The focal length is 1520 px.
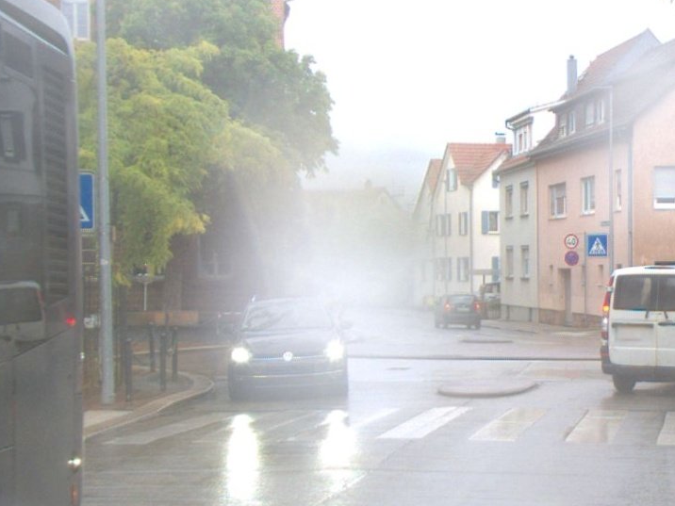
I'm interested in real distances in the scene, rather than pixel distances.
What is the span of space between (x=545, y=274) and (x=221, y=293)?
65.1ft

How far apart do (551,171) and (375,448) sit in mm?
50800

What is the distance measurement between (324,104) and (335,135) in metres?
1.63

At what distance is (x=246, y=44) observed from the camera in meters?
43.6

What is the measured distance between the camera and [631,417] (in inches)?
714

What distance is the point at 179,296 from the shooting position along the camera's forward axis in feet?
151

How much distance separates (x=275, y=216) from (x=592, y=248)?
11.7 m

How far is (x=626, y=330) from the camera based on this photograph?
71.1 feet

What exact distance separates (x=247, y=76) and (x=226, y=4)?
2.67 m

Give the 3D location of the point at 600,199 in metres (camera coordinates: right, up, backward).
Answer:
(9.85, 1.95, -56.55)

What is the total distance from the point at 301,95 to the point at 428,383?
72.0 ft

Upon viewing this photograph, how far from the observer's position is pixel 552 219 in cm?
6426

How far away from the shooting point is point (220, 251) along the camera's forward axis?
46.6m

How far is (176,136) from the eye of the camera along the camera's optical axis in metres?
24.5

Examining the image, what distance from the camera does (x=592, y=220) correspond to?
190 feet

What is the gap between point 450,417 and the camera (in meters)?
18.2

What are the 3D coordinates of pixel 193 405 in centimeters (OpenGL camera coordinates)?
(-206, -210, -2236)

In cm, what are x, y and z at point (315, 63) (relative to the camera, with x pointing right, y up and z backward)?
(-62, 530, -4533)

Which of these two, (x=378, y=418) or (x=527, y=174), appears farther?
(x=527, y=174)
